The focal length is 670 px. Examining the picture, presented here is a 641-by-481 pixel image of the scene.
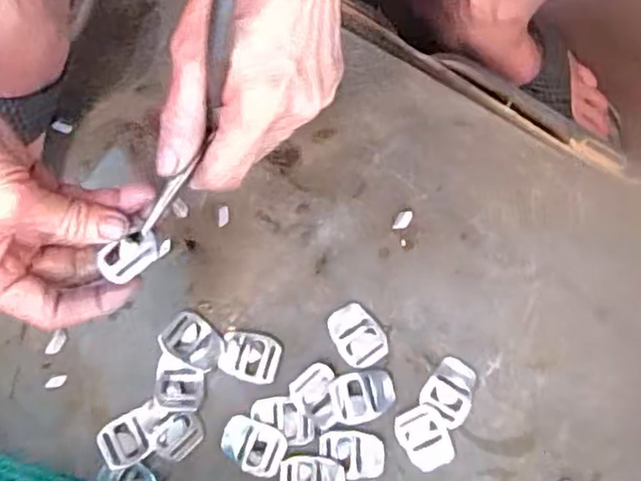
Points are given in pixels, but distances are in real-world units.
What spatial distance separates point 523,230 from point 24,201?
299mm

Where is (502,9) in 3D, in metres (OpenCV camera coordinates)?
(0.140, -0.177, 0.496)

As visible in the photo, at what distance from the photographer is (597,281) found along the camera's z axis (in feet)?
1.424

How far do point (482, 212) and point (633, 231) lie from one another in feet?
0.347

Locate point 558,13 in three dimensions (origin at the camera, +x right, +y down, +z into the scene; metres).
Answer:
(0.218, -0.208, 0.590)

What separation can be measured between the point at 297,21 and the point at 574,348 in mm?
283

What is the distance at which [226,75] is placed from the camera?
0.269m

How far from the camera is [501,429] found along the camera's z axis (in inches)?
16.56

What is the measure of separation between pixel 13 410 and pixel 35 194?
0.200m

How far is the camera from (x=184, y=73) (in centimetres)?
27.4

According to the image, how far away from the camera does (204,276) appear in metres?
0.434

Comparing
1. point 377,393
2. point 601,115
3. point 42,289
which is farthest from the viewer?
point 601,115

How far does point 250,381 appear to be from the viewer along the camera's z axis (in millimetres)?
424

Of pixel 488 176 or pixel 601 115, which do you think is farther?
pixel 601 115

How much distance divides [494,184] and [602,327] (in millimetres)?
116

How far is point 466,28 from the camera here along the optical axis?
1.693 ft

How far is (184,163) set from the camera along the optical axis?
294 millimetres

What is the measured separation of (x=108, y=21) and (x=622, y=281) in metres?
0.398

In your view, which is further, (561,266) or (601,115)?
(601,115)

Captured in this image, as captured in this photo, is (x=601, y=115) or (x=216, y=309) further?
(x=601, y=115)

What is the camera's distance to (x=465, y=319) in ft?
1.412

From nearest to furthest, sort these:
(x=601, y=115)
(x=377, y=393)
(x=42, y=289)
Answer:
(x=42, y=289), (x=377, y=393), (x=601, y=115)

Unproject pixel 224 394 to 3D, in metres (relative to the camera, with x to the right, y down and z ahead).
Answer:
(-0.059, 0.094, 0.424)
